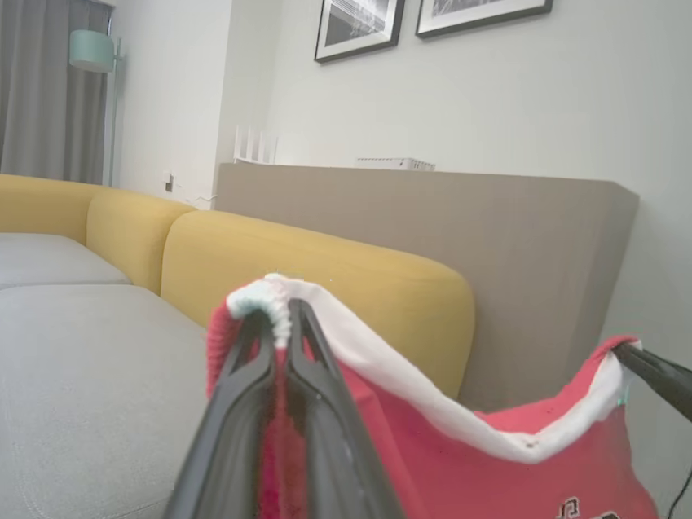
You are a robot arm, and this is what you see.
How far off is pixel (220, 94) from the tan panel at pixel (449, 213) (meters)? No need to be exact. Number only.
1.3

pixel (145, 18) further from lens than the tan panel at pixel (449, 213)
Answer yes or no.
Yes

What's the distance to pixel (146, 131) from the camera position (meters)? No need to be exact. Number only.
2.4

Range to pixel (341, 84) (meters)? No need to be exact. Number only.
1.7

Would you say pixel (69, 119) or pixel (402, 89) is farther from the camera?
pixel (69, 119)

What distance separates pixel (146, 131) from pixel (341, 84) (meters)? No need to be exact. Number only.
1.5

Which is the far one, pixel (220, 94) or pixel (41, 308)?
pixel (220, 94)

